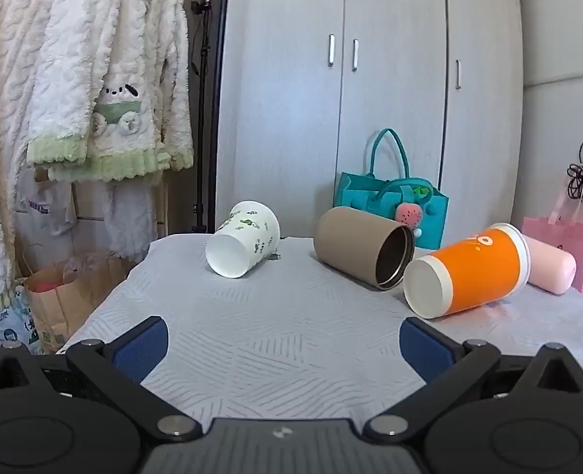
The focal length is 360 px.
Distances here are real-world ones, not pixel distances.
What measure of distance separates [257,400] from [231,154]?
2.767ft

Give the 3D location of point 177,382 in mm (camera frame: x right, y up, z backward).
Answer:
(-71, -91, -205)

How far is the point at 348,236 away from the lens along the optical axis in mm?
383

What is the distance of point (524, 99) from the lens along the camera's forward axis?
1.044 m

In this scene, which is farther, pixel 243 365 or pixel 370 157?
pixel 370 157

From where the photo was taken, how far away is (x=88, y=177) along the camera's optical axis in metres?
0.609

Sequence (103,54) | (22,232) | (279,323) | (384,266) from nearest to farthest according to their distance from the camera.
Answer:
(279,323) < (384,266) < (103,54) < (22,232)

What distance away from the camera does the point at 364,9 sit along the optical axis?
88.7 centimetres

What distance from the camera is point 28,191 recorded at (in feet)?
3.125

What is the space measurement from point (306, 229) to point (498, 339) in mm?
789

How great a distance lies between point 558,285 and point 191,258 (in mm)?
469

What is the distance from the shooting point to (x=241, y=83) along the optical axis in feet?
2.996

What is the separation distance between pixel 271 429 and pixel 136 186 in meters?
0.974

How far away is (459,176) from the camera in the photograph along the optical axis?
1058 millimetres

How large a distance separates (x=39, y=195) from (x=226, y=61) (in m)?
0.718

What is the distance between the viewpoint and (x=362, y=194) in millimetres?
839

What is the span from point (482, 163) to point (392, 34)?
50.4 centimetres

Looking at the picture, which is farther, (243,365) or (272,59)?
(272,59)

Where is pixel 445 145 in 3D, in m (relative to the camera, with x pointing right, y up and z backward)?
(0.480, 0.281, -1.026)

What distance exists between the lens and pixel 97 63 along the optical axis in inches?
20.51

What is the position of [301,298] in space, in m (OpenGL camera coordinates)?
(0.010, -0.059, -0.341)

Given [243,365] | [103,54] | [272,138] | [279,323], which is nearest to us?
[243,365]

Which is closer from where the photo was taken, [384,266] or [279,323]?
[279,323]
